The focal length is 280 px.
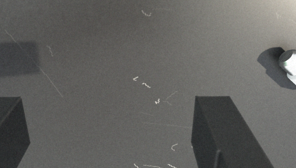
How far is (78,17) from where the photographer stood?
17.5 cm

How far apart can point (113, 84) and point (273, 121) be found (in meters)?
0.123

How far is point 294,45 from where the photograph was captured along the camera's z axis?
189 mm

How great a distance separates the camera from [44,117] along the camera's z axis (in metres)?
0.207

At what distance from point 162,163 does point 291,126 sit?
0.336 feet

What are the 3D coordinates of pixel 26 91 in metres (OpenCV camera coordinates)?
(-0.085, 0.005, 0.197)

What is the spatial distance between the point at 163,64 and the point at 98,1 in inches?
2.30

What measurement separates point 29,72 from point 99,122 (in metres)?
0.060

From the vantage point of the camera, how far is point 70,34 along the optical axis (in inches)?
7.09

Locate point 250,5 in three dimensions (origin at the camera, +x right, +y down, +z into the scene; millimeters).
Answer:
(63, -48, 176)

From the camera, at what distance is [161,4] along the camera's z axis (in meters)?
0.174

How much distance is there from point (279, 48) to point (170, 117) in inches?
3.44

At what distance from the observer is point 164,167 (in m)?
0.232

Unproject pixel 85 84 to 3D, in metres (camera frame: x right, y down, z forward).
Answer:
(-0.043, 0.000, 0.196)

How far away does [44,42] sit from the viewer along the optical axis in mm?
182

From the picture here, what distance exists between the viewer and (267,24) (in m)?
0.182

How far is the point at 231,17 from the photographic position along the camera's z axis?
0.179m
